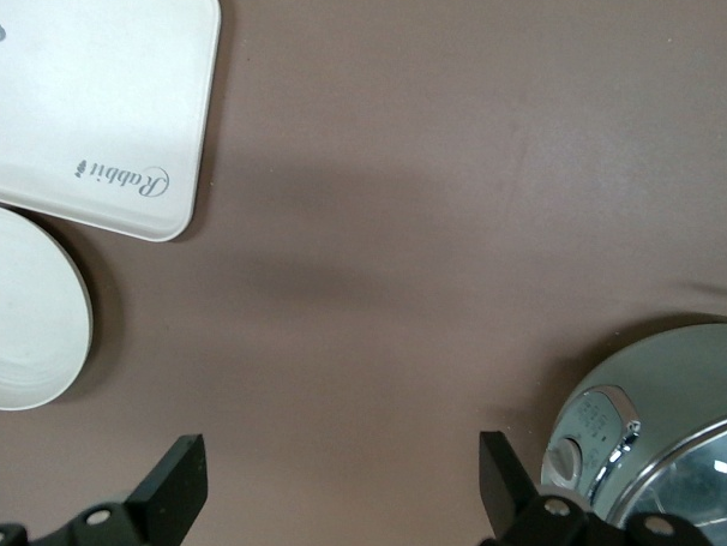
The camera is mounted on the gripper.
What is the distance between the camera and the tray at <84, 102>?
Answer:
About 39.9 centimeters.
What is the distance between the camera and the plate at <29, 307>?
Answer:
About 44.7 centimeters.
What is the distance between the camera and the surface at <722, 175>?
Answer:
About 34.0 centimeters.
What is the distance between the camera and the surface at <366, 499>?
Answer:
About 44.5 centimeters.
What is the distance between the camera and the surface at <76, 324>?
Answer:
About 44.0 centimeters.
What is the distance between the camera and the surface at <644, 328>?
Answer:
About 37.2 centimeters.
In this picture, how far from the camera is the surface at <121, 204>?
Answer:
About 41.3 centimeters.
distance camera the surface at <419, 419>
Answer:
About 41.9 centimeters.
